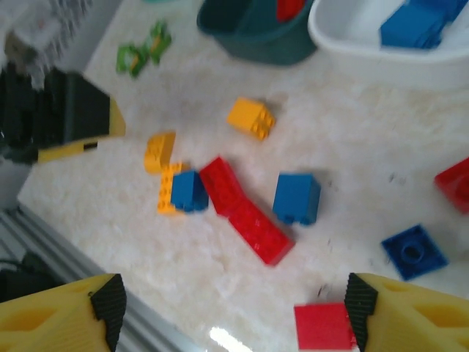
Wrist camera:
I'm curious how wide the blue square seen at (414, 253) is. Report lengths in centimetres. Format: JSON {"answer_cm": 3.0}
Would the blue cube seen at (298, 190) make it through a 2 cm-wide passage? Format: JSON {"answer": false}
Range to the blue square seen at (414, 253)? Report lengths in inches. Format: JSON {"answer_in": 8.1}
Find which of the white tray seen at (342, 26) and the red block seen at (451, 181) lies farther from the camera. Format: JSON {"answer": "white tray"}
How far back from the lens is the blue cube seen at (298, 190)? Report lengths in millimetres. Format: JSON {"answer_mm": 255}
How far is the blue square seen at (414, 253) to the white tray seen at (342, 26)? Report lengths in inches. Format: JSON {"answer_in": 9.5}
